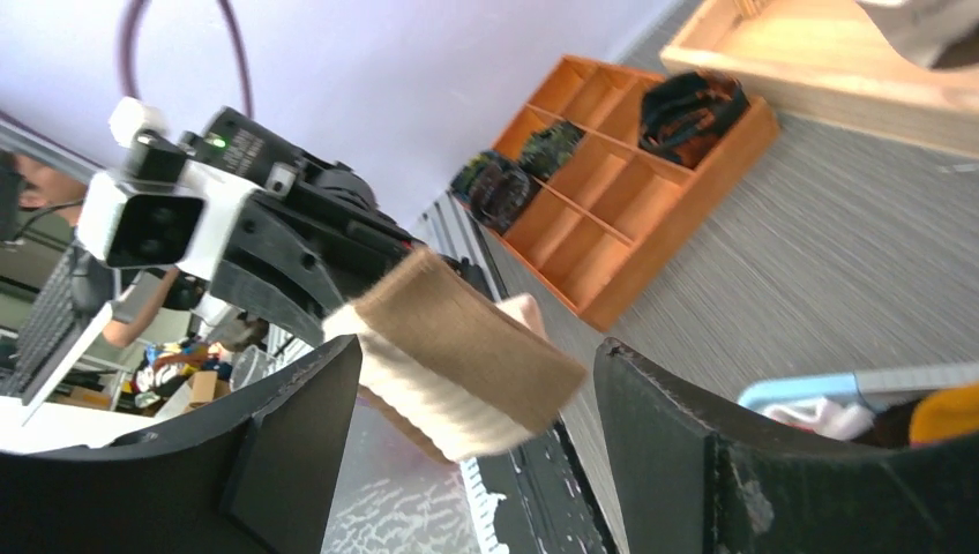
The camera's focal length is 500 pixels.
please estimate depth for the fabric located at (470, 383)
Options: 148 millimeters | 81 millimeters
148 millimeters
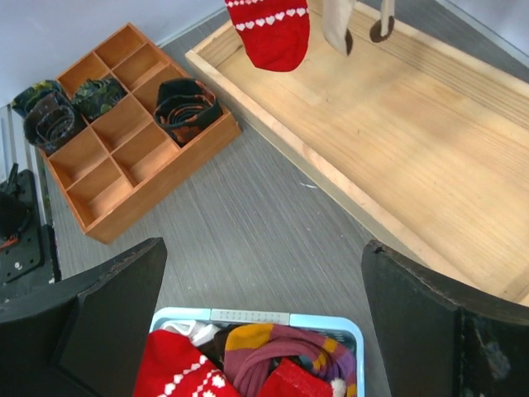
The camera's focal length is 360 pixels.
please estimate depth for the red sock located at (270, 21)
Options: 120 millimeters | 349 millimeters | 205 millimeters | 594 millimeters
349 millimeters
